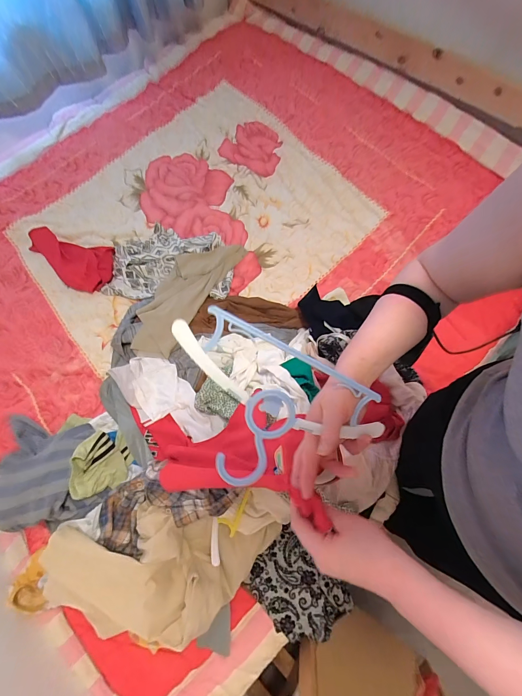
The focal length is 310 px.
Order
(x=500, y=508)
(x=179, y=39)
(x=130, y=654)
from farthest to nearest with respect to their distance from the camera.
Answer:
(x=179, y=39) > (x=130, y=654) > (x=500, y=508)

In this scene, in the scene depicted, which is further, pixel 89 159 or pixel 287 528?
pixel 89 159

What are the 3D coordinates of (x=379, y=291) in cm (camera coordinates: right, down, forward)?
(38.2, -18.3, 98.4)

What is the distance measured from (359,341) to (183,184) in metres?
1.029

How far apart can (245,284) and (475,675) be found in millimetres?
932

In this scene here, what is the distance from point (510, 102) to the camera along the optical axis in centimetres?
103.8

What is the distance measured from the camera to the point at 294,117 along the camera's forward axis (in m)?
1.162

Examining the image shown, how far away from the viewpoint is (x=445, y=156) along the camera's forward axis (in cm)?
108.7

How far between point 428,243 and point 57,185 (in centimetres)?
133.0

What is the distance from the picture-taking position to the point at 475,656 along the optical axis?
0.252 metres

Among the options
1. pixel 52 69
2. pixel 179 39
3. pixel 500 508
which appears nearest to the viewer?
pixel 500 508

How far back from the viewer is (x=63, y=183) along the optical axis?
111.8 cm

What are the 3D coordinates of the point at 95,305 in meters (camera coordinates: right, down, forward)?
(-0.529, -0.138, 0.979)

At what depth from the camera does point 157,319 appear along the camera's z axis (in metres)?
0.887

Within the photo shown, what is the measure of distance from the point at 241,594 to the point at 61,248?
46.87 inches

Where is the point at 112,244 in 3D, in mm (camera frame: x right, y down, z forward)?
(-511, -358, 1053)

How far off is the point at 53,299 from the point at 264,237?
2.367 feet

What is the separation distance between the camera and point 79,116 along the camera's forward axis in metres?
1.220

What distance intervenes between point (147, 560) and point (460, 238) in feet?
2.550

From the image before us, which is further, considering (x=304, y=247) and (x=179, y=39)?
(x=179, y=39)

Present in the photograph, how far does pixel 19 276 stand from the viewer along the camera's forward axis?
1005mm

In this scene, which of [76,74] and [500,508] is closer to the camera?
[500,508]

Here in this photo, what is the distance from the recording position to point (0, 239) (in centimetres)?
105.2
